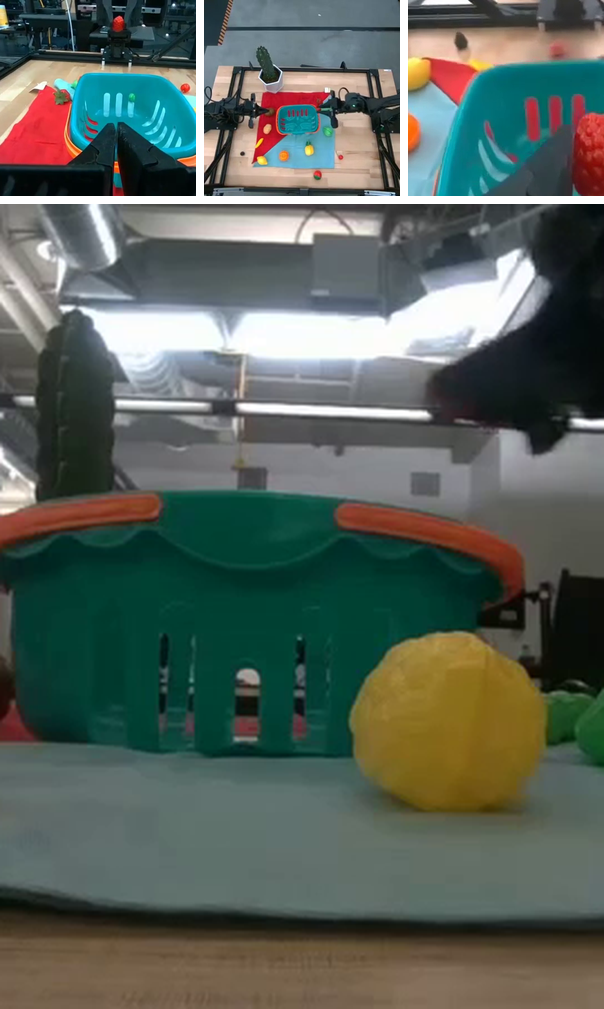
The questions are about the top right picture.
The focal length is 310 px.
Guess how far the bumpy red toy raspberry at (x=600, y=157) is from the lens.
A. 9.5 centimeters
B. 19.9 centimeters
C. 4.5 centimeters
A
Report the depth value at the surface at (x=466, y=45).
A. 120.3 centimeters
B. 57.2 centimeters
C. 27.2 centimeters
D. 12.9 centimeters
B
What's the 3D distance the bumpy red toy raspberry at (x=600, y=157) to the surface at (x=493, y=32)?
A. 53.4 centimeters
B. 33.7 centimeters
A
